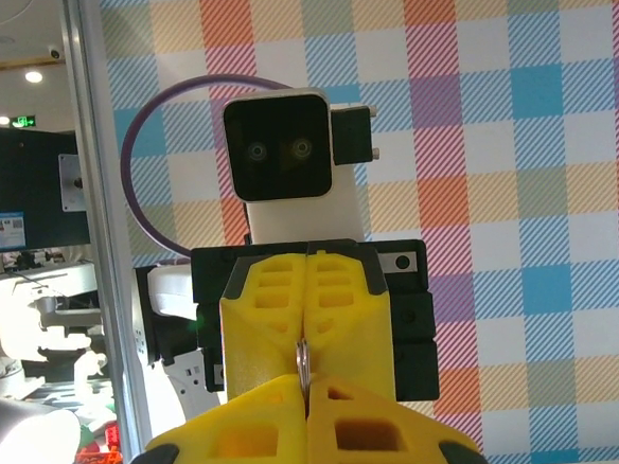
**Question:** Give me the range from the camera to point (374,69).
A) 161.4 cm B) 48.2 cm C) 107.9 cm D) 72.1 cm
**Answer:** D

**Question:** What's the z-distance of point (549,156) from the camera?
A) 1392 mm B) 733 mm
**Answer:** B

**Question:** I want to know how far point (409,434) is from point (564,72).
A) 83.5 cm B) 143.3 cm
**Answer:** A

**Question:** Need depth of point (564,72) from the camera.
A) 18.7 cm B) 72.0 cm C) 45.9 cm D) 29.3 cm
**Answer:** B

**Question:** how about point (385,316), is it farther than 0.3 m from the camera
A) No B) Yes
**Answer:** A

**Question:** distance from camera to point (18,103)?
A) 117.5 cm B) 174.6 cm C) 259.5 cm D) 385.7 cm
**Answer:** D

